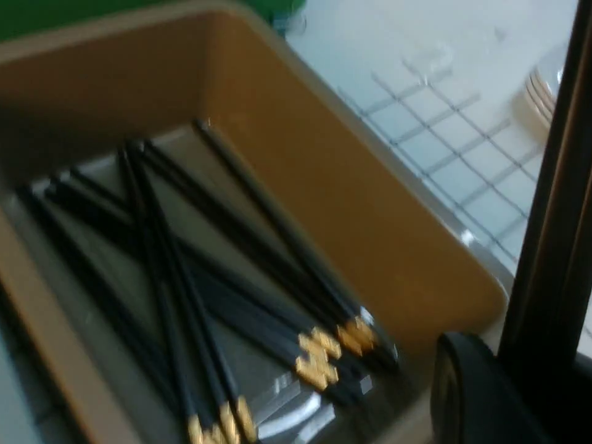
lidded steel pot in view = nope
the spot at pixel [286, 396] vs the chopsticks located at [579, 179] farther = spot at pixel [286, 396]
